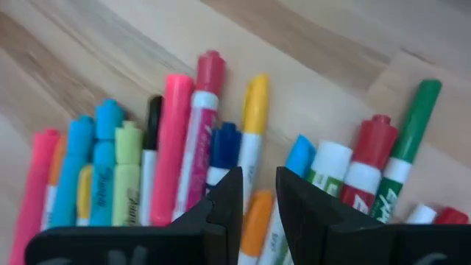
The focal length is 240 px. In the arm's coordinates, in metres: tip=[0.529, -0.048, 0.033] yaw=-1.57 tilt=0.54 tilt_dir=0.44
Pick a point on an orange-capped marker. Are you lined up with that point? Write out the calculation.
Orange-capped marker: pixel (255, 212)
Spot straight below the gripper: (270, 171)
Offset right in the image ≈ -0.008 m
Offset up in the image ≈ -0.024 m
Image right, in the arm's axes = (cos(yaw), sin(yaw)) = (cos(-1.57), sin(-1.57)) = (0.001, -1.000)
Image up, in the arm's axes = (-sin(yaw), cos(yaw)) = (1.000, 0.001)
Move = offset right * image right + offset up * image up = -0.008 * (0.001, -1.000) + (-0.024) * (1.000, 0.001) = (-0.024, 0.008) m
Goal = tip + move = (0.529, -0.048) + (-0.024, 0.008) = (0.505, -0.040) m
Length of the move = sqrt((-0.024)^2 + 0.008^2) = 0.025 m
Lined up (within 0.02 m)? 0.025 >= 0.02, so no
